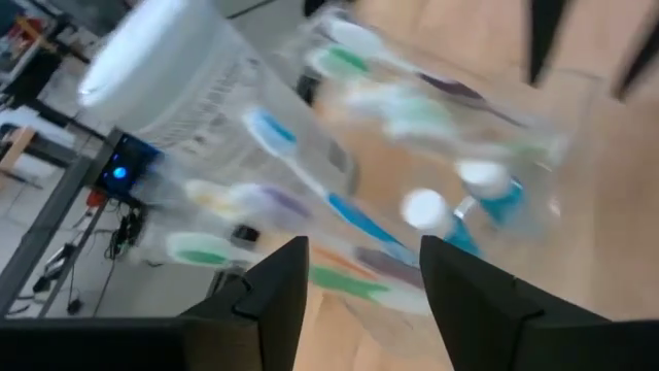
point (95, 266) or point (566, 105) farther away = point (95, 266)
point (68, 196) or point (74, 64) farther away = point (74, 64)
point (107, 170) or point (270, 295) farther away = point (107, 170)
